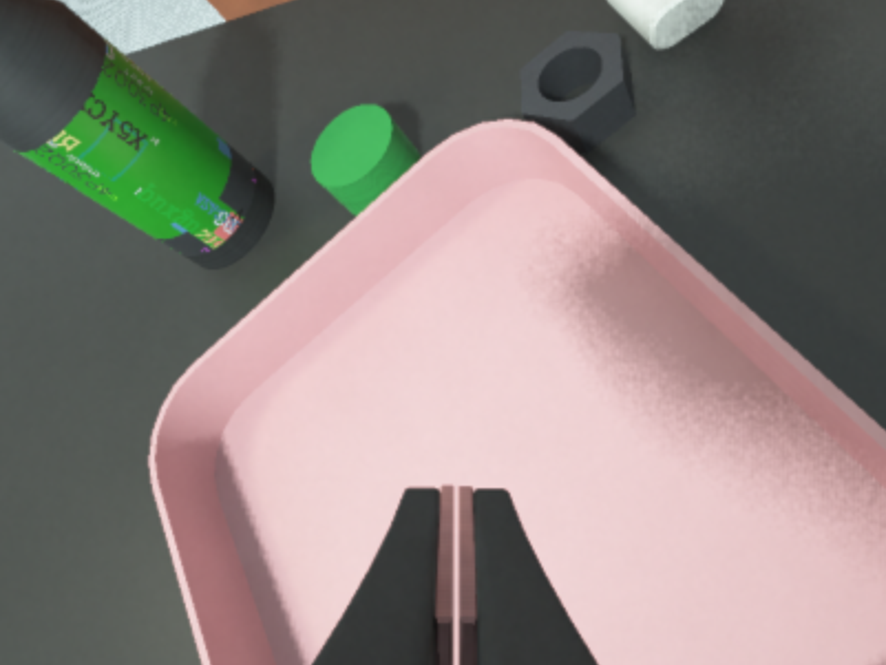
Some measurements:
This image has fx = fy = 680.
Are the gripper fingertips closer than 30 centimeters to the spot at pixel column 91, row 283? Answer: no
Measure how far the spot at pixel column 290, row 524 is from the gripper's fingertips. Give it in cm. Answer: 17
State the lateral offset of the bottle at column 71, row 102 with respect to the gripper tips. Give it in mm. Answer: left 146
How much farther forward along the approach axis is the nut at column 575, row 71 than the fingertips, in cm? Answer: 20
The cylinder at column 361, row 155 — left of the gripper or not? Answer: yes
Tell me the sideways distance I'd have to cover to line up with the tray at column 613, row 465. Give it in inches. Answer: right 2
